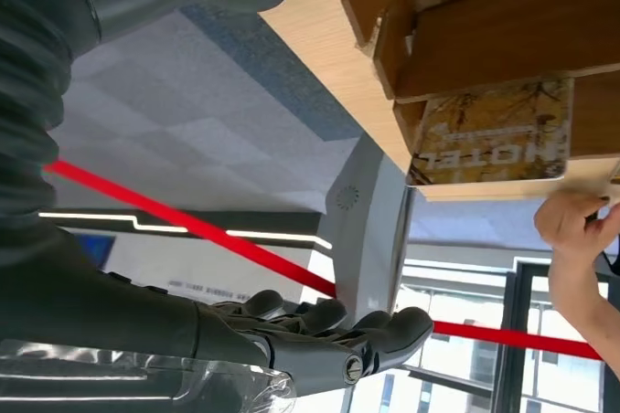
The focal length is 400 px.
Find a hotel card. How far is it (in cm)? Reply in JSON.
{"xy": [492, 131], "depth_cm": 14.0}
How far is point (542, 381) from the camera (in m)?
3.27
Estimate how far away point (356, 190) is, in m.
1.33
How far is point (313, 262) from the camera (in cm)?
336.1
